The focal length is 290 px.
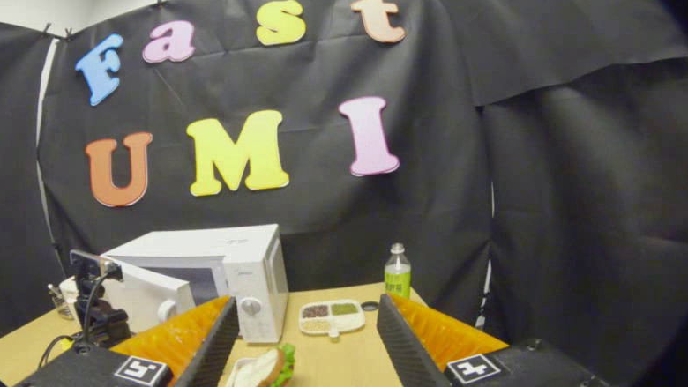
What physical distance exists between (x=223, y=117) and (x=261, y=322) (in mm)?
718

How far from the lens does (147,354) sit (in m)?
0.070

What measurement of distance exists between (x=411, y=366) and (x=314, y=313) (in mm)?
646

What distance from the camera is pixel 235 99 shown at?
2.765ft

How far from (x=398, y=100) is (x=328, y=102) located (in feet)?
0.763

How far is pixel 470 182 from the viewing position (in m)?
0.920

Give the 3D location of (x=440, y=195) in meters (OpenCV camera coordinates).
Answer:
(0.330, 0.008, 0.923)

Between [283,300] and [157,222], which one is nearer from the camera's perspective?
[283,300]

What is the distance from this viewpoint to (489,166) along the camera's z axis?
904mm

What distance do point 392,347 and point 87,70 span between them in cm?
132.5

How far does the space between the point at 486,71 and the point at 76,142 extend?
152.3 cm

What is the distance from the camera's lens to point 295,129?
2.865ft

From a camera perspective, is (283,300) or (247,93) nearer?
(283,300)

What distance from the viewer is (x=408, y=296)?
2.043ft

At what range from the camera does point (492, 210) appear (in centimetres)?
92.0

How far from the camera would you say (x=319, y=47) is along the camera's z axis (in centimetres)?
86.8

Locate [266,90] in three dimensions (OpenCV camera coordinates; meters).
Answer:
(-0.247, -0.392, 0.857)

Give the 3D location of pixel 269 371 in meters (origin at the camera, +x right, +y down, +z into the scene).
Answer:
(-0.094, 0.293, 0.321)

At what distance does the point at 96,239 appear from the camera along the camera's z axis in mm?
739

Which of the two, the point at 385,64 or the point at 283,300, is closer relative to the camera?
the point at 283,300

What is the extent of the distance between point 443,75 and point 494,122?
26.4cm
